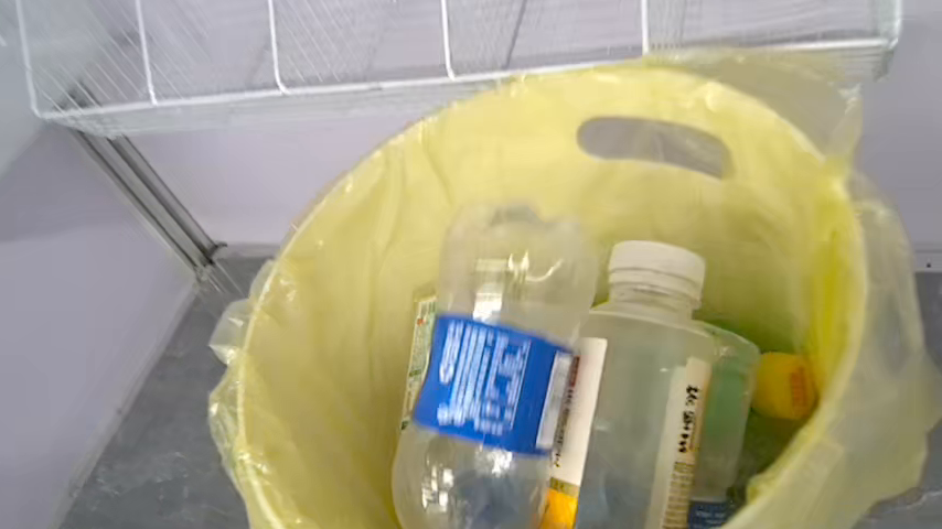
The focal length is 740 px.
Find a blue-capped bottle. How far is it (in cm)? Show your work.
Location: (522, 266)
Edge pixels: (423, 377), (560, 410)
Apparent span = sqrt((560 - 423)**2 + (410 - 377)**2) = 141 px
Physical span ~ 5.5 cm
Distance from the camera = focal length * physical span / apparent span = 740 * 5.5 / 141 = 28.9 cm
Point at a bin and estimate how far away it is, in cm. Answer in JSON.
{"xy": [698, 151], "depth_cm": 37.3}
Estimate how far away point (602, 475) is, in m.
0.283
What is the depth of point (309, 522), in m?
0.273
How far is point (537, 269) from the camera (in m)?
0.294
